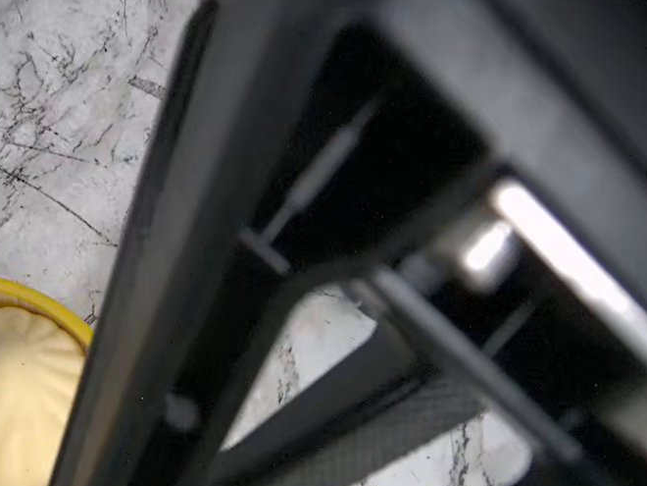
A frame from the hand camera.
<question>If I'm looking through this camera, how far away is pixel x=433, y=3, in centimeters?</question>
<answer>4.2 cm</answer>
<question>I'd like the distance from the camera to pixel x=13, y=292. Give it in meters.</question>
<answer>0.252 m</answer>
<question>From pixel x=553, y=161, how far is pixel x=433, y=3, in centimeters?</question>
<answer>1.2 cm</answer>
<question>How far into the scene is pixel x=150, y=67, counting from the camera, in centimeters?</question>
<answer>40.2 cm</answer>
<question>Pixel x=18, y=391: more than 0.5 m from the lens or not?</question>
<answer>No</answer>
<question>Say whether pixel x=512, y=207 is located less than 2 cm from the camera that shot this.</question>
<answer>No</answer>
